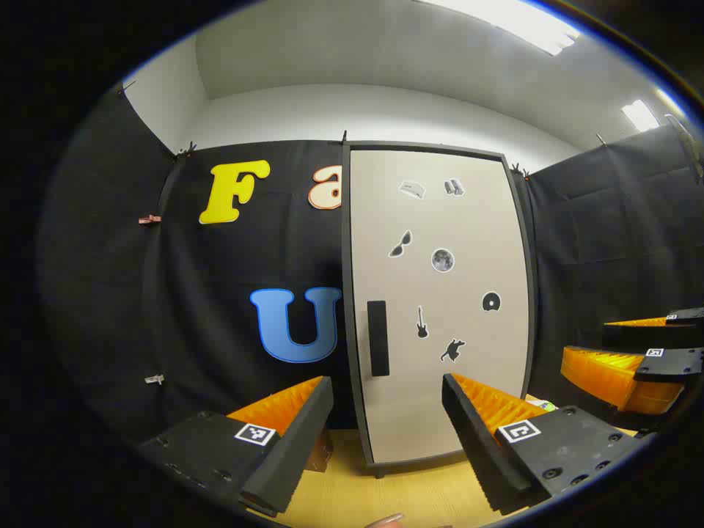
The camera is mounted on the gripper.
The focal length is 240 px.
please estimate depth for the spot at pixel (319, 279)
Use mm. Answer in JSON.
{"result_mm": 789}
Checking: how far is the spot at pixel (235, 180) from my camera right now, in mm? Answer in JSON.
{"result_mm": 782}
Identify the one closer to the camera: the spot at pixel (342, 147) or the spot at pixel (437, 312). Answer in JSON.
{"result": "spot at pixel (437, 312)"}
the spot at pixel (331, 280) vs the spot at pixel (394, 395), which is further away
Answer in JSON.
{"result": "spot at pixel (331, 280)"}
Report the depth value at the spot at pixel (386, 292). Use mm. Answer in JSON.
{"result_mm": 377}
